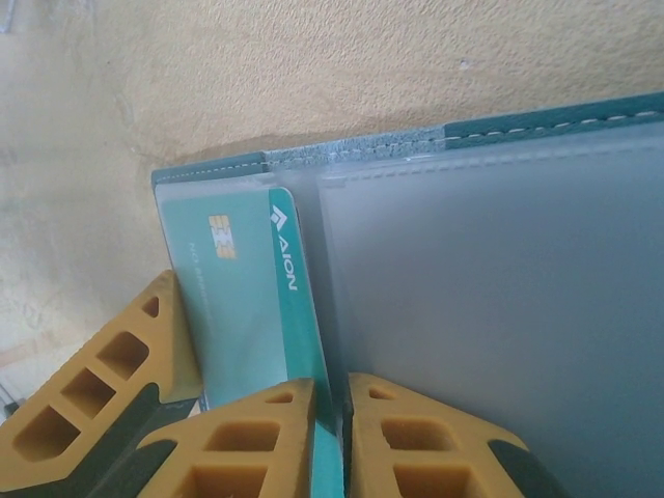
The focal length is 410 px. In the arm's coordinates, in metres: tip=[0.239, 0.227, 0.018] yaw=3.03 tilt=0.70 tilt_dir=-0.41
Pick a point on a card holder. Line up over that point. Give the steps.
Card holder: at (498, 311)
Where the gripper would land: (332, 393)
Error right in the picture ≈ 0.033 m
Error up in the picture ≈ 0.028 m
Picture right, in the arm's axes = (cos(yaw), sin(yaw)) = (cos(3.03), sin(3.03)) = (-0.994, 0.111)
Picture up, in the arm's axes = (-sin(yaw), cos(yaw)) = (-0.111, -0.994)
Move = error right × picture right + error up × picture up = 0.033 × (-0.994, 0.111) + 0.028 × (-0.111, -0.994) = (-0.036, -0.024) m
New position = tip + move = (0.239, 0.227) + (-0.036, -0.024) = (0.203, 0.203) m
Distance to move = √((-0.036)² + (-0.024)²) = 0.043 m
Lined up before the move (within 0.02 m)? 0.043 ≥ 0.02, so no
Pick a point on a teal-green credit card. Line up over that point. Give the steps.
Teal-green credit card: at (244, 301)
Where the gripper would land: (332, 393)
Error right in the picture ≈ -0.029 m
Error up in the picture ≈ 0.015 m
Picture right, in the arm's axes = (cos(yaw), sin(yaw)) = (cos(3.03), sin(3.03)) = (-0.994, 0.111)
Picture up, in the arm's axes = (-sin(yaw), cos(yaw)) = (-0.111, -0.994)
Move = error right × picture right + error up × picture up = -0.029 × (-0.994, 0.111) + 0.015 × (-0.111, -0.994) = (0.027, -0.018) m
New position = tip + move = (0.239, 0.227) + (0.027, -0.018) = (0.266, 0.209) m
Distance to move = √(0.027² + (-0.018)²) = 0.032 m
Lined up before the move (within 0.02 m)? 0.032 ≥ 0.02, so no
